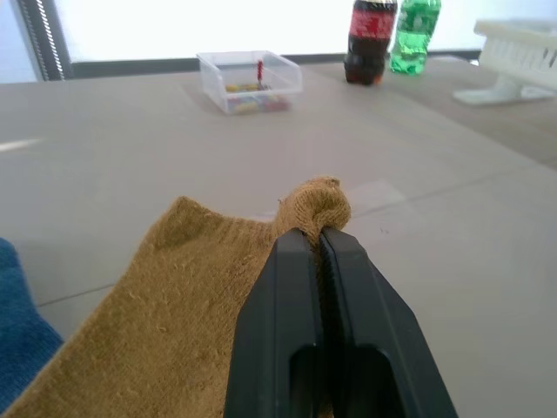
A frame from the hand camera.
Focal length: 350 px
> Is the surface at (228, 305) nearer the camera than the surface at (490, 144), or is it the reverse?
the surface at (228, 305)
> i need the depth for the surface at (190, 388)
96mm
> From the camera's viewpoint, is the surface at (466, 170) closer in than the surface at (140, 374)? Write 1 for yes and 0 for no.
0
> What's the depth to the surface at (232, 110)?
391mm
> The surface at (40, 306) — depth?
152mm
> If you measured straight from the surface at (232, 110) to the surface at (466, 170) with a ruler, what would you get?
248mm
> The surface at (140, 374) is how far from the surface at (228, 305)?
32mm
